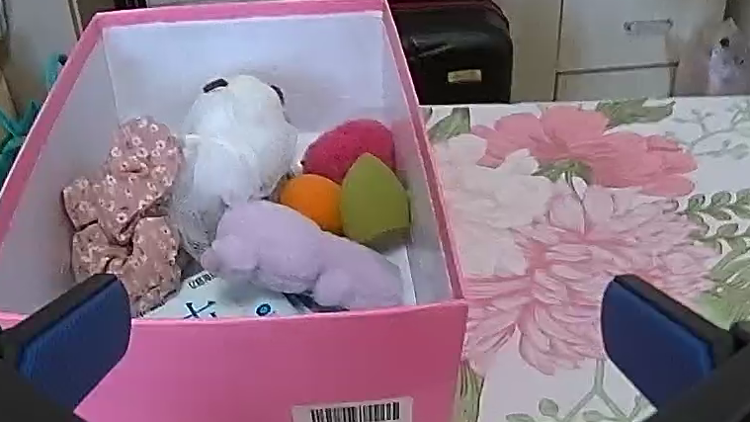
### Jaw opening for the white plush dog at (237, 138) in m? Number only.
0.063

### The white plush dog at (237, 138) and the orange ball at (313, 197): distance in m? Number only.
0.059

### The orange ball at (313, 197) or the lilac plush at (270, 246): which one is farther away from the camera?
orange ball

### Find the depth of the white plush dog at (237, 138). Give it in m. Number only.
0.410

